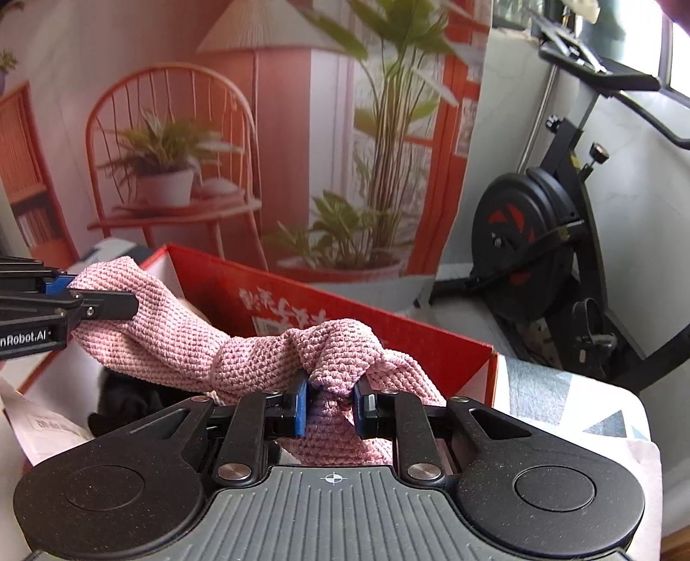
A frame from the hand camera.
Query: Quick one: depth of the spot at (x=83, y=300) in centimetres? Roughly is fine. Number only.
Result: 15
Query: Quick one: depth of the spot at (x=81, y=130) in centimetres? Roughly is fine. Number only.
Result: 48
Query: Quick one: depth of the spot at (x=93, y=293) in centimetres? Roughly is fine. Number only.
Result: 15
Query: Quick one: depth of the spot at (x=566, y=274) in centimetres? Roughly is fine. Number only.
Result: 70
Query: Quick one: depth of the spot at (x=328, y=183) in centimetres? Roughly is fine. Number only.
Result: 70
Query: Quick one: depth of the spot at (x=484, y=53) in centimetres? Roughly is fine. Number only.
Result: 50
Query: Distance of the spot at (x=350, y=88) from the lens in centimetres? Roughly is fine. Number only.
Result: 55
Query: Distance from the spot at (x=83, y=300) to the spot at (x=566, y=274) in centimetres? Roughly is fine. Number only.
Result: 96
